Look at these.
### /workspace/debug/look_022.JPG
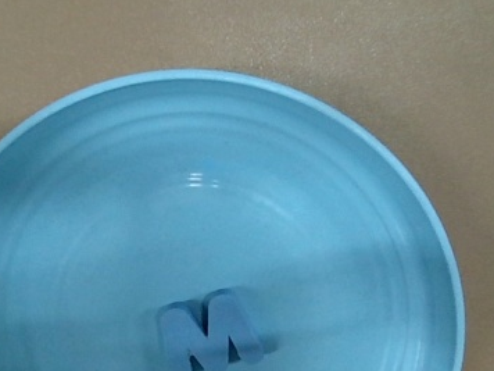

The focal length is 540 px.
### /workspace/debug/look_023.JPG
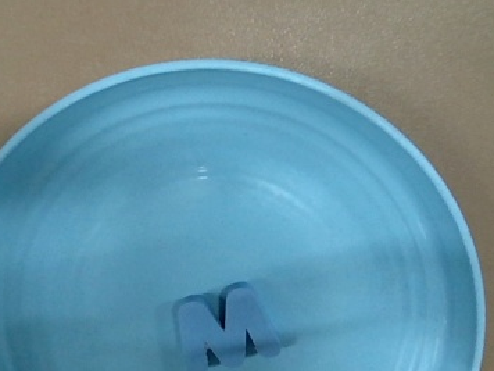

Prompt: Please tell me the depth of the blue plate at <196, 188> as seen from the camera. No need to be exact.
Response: 201 millimetres, roughly.

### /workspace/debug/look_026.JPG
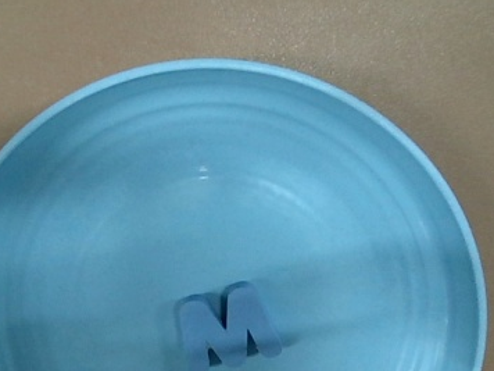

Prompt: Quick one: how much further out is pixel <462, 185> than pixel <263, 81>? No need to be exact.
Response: Something like 29 millimetres.

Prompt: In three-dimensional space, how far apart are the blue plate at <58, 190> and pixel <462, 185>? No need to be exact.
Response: Just about 152 millimetres.

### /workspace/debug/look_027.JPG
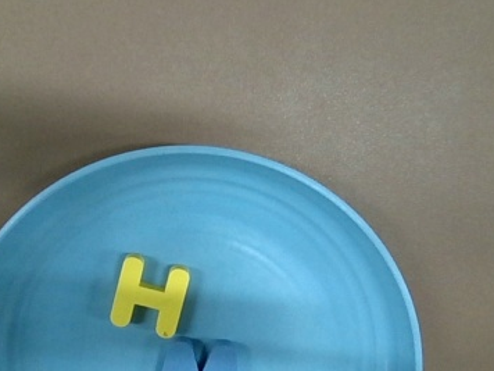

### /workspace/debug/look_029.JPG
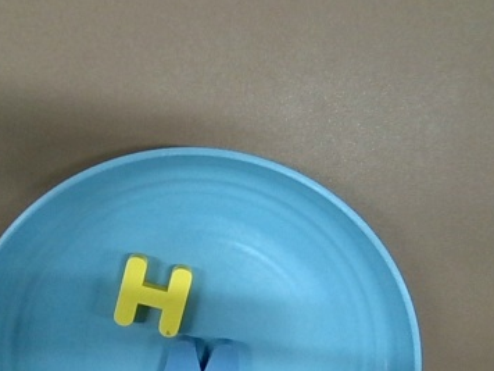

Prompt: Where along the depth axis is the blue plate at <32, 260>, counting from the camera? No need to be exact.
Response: Roughly 222 millimetres from the viewpoint.

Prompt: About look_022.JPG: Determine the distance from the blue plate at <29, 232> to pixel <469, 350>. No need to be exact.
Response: approx 181 millimetres

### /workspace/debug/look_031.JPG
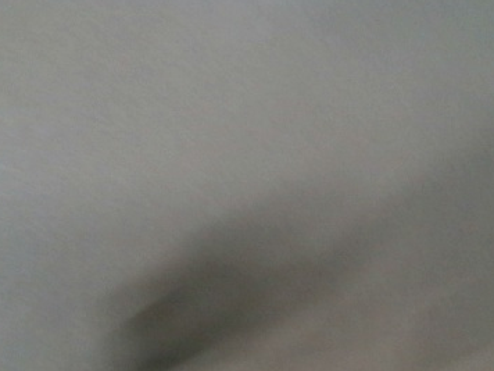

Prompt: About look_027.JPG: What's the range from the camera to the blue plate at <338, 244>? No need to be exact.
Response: I'd say 230 millimetres.

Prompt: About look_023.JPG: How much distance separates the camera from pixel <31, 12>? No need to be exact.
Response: 196 millimetres, roughly.

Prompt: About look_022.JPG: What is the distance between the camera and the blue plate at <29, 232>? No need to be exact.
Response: It's about 199 millimetres away.

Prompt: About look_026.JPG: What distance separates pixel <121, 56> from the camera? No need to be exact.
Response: Roughly 199 millimetres.

